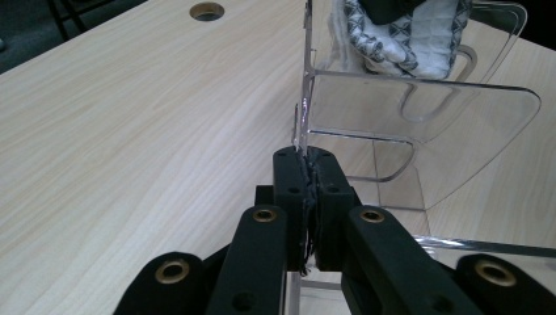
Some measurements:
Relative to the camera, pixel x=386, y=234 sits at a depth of 6.6 centimeters.
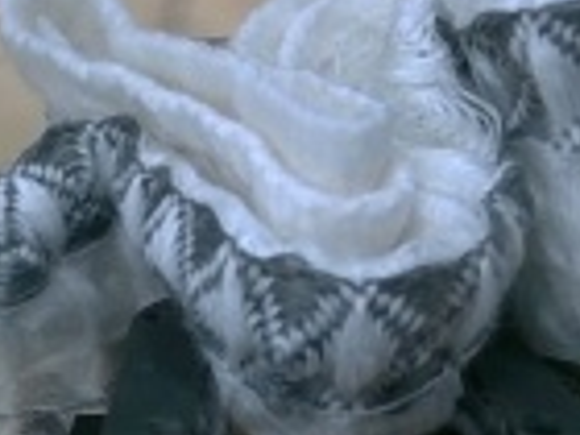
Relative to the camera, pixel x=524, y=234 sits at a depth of 8.0 centimeters.
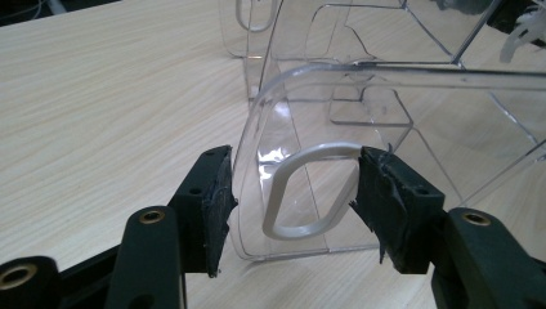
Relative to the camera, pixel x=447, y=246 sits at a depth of 6.5 centimeters.
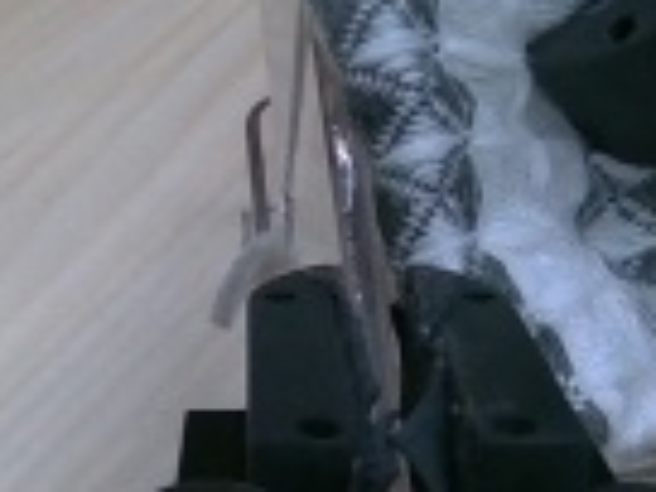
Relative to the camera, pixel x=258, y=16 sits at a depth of 32.0 centimeters.
